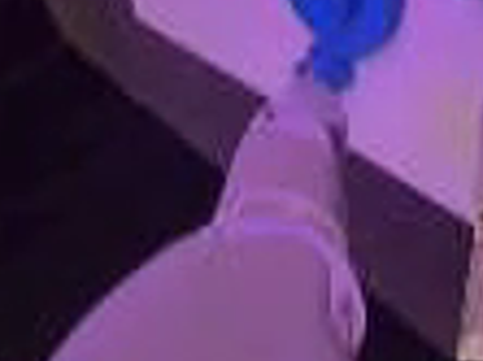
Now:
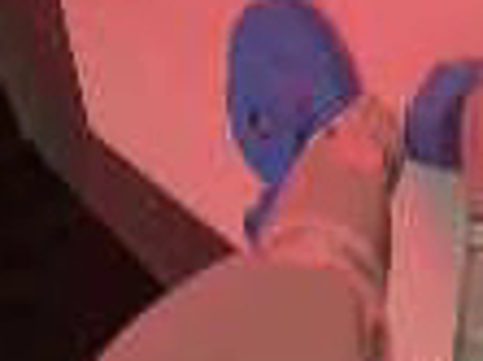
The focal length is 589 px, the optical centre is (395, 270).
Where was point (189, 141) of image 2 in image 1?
[241, 4]
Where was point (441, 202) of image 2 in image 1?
[474, 35]
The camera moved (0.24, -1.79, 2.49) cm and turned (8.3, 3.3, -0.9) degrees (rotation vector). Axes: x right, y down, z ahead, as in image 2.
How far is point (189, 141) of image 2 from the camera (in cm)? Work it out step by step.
Match in image 1: (241, 4)
Lens distortion: too large to triangulate
Depth by eye ≈ 25.7 cm
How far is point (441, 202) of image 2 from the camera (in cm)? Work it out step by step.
Match in image 1: (474, 35)
Lens distortion: too large to triangulate
Depth by eye ≈ 16.7 cm
